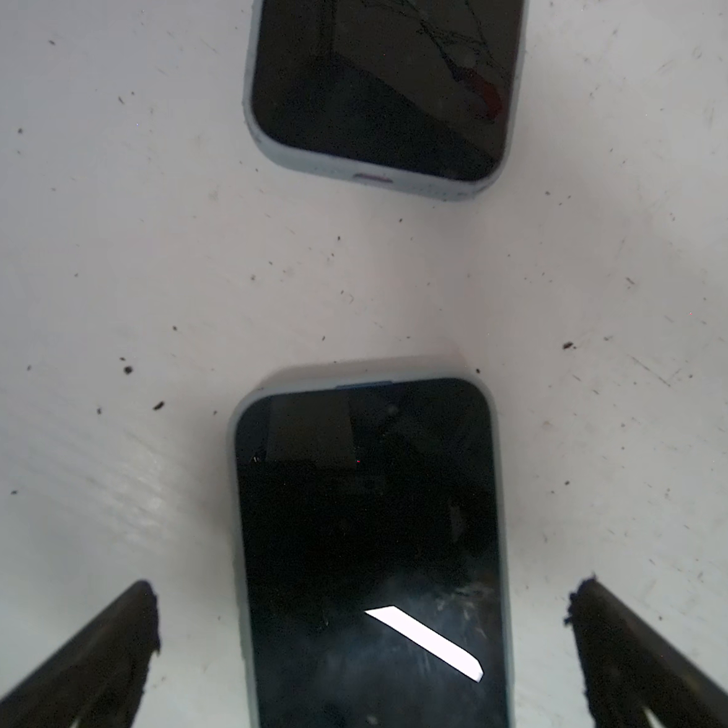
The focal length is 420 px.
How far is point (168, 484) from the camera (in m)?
0.117
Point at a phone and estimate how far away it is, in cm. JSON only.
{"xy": [379, 83], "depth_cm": 11.3}
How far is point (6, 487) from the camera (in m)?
0.111
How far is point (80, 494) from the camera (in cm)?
11.4
